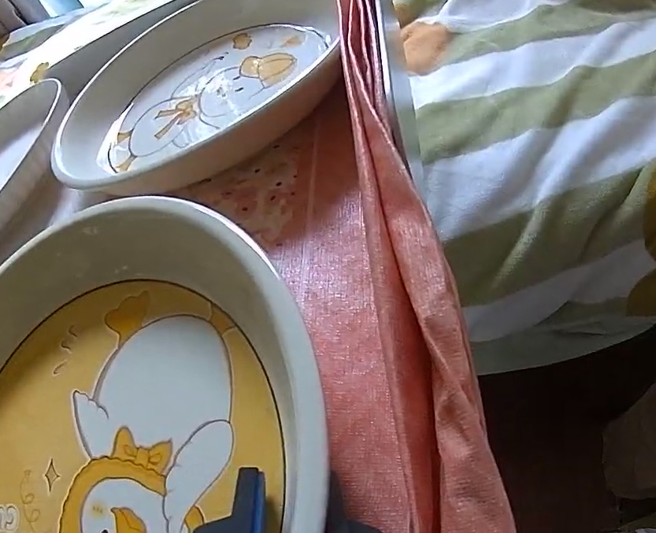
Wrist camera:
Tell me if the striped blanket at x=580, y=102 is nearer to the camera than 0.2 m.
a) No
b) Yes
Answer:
a) No
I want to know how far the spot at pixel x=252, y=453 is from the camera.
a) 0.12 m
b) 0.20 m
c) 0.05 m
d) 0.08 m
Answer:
a) 0.12 m
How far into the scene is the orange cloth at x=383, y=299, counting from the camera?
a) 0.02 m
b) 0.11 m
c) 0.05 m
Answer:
b) 0.11 m
